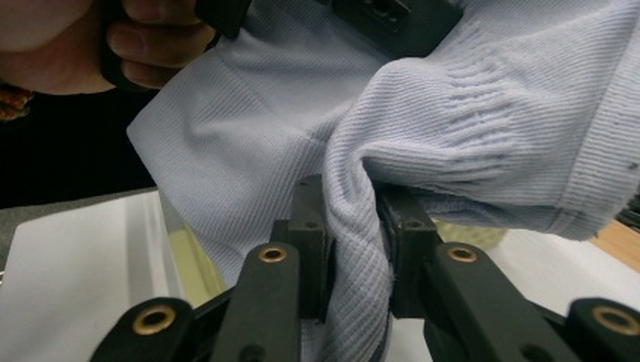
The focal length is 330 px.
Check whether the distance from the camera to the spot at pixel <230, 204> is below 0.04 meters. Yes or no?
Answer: No.
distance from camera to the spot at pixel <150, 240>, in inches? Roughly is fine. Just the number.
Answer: 12
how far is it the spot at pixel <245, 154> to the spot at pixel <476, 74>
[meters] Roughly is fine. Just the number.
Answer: 0.08
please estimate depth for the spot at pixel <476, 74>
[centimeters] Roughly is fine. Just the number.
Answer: 9
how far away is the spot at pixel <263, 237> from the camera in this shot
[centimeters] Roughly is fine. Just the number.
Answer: 11
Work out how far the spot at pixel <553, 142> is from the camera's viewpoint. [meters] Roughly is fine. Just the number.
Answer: 0.08
